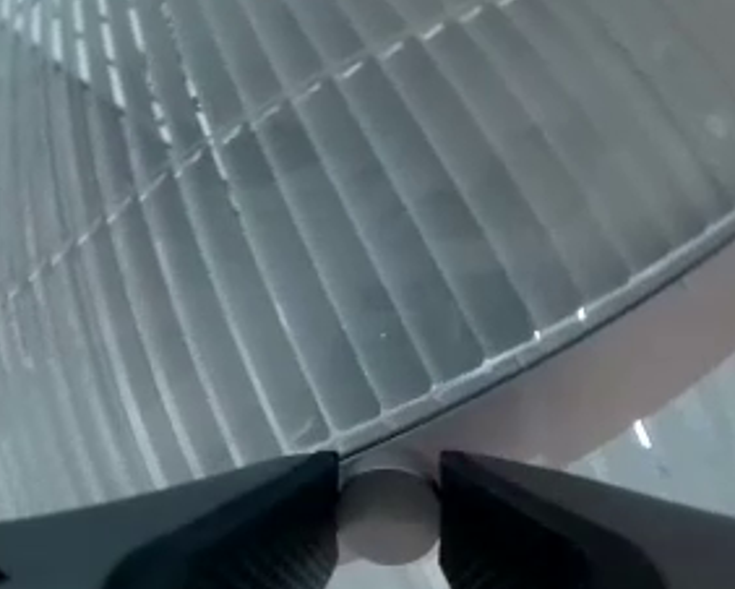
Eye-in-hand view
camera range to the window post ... not in frame
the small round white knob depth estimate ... 11cm
